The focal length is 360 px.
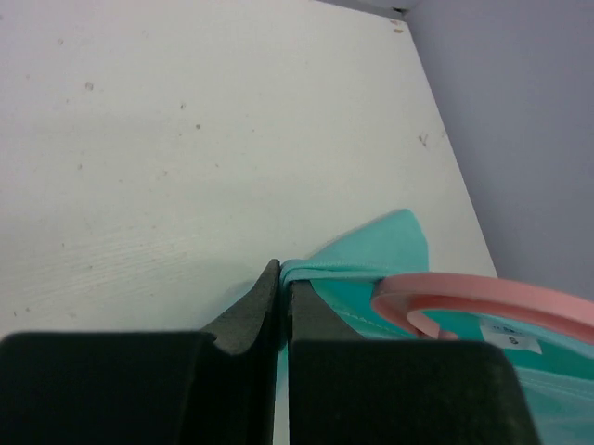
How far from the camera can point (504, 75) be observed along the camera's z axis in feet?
2.25

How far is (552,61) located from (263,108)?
0.53m

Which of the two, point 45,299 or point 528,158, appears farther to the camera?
point 528,158

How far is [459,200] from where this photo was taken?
707 mm

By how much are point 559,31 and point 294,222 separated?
579 millimetres

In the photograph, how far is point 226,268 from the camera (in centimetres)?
38.4

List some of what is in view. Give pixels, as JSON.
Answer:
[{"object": "folded hem", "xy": [306, 271]}]

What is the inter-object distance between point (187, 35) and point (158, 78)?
78 millimetres

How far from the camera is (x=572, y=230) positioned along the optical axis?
656 millimetres

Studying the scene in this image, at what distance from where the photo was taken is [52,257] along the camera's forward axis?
0.969 feet

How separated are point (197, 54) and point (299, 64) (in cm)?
16.0

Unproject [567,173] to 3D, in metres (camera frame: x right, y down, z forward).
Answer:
(0.477, -0.093, 0.645)

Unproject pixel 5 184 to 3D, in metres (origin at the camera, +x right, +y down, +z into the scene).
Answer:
(-0.240, -0.033, 0.289)

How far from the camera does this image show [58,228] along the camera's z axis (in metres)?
0.30

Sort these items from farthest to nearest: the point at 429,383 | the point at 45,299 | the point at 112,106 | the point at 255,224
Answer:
the point at 255,224 > the point at 112,106 > the point at 45,299 > the point at 429,383

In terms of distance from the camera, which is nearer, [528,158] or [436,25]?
[528,158]

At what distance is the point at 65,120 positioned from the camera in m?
0.33

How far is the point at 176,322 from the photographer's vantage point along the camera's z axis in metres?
0.34
